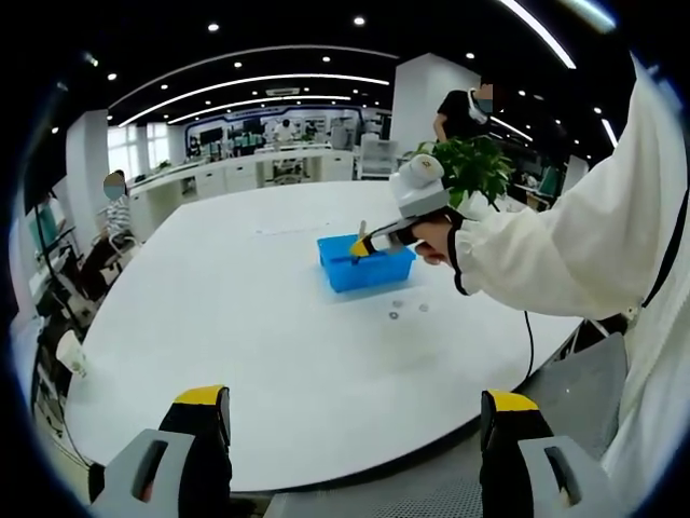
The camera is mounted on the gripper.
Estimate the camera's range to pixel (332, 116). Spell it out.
Four hundred forty-one centimetres

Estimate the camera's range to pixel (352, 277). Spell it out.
Thirty-nine centimetres

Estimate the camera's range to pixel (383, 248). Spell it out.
Thirty-two centimetres

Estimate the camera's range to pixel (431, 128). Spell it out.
Two hundred thirty-six centimetres

